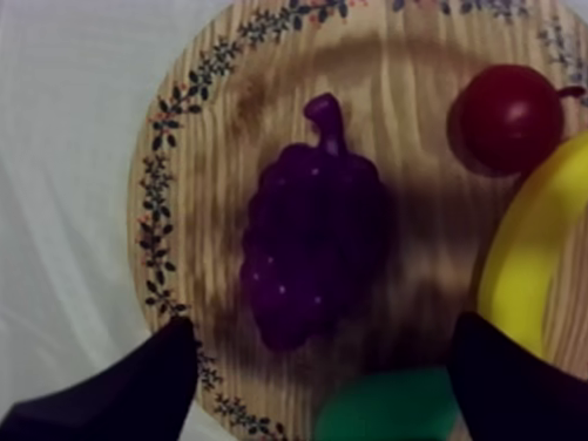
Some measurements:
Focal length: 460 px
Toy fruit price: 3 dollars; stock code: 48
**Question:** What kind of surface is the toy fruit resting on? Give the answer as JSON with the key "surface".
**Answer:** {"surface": "round wood-patterned surface with a leafy border"}

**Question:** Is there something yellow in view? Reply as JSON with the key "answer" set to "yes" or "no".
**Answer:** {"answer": "yes"}

**Question:** The round wooden board at (155, 199) — depth (cm)? Answer in JSON.
**Answer:** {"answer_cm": 28.0}

**Question:** Distance between the round wooden board at (155, 199) and the surface at (302, 386) please
I need it in cm. Answer in JSON.
**Answer:** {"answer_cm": 15.0}

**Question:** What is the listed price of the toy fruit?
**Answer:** 3 dollars

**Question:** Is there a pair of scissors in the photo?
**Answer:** No, there are no scissors in the photo.

